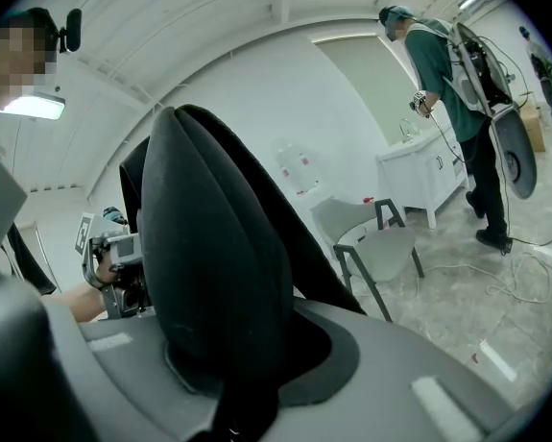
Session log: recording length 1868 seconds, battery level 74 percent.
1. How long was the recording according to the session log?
The recording was 1868 seconds long.
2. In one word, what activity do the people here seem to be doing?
Recording
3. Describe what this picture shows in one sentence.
A wide-angle view of a bright white room shows people with handheld devices, one of them wearing a large backpack rig, near a chair and a white cabinet, with a big black padded shape in the foreground.
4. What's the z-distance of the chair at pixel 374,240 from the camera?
Approx. 0.91 m
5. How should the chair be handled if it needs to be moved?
Grip it firmly by its frame and lift it clear of the cables on the floor.
